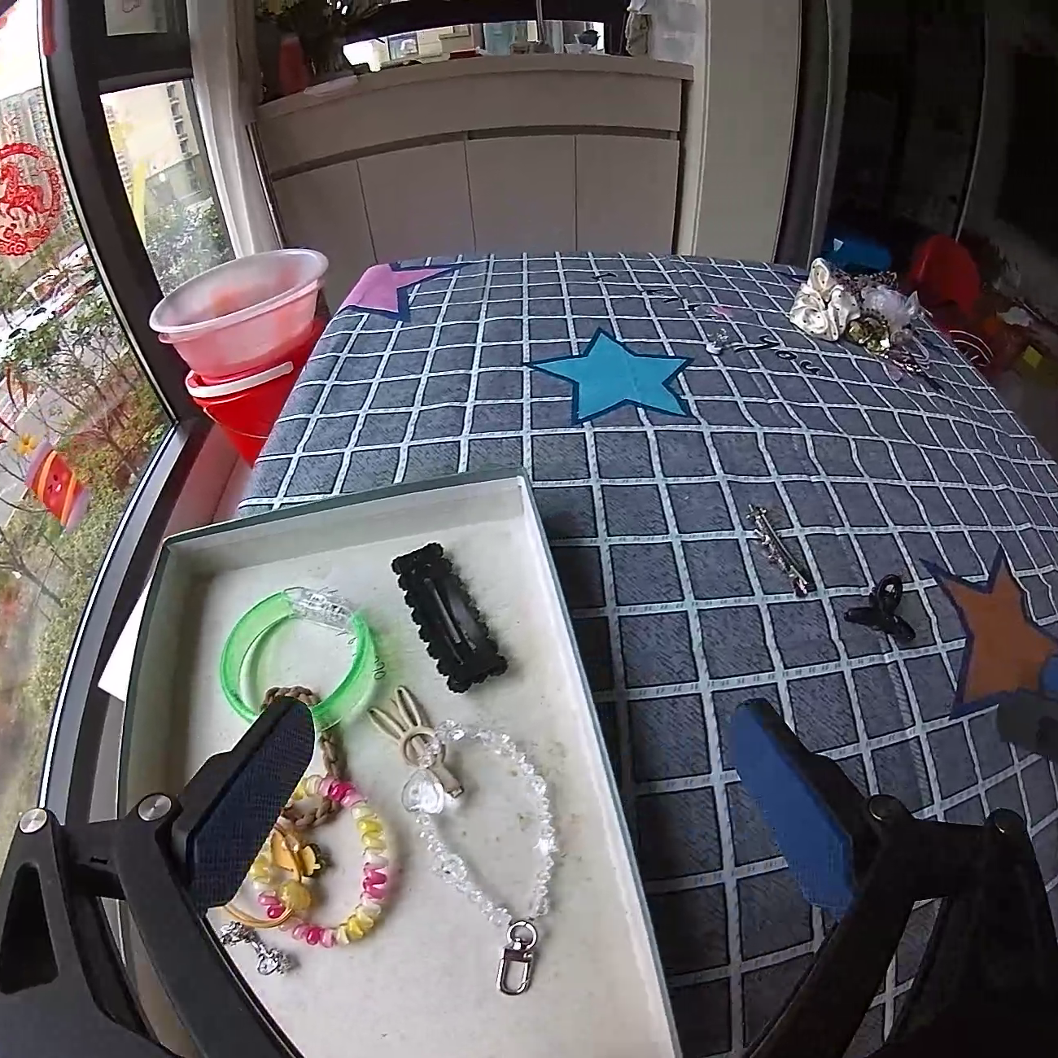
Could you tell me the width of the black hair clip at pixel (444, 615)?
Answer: 2.8 centimeters
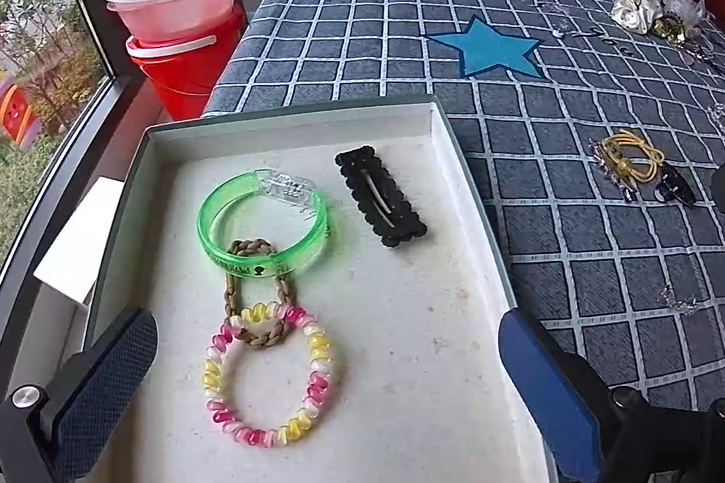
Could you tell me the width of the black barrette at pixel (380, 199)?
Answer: 2.9 centimeters
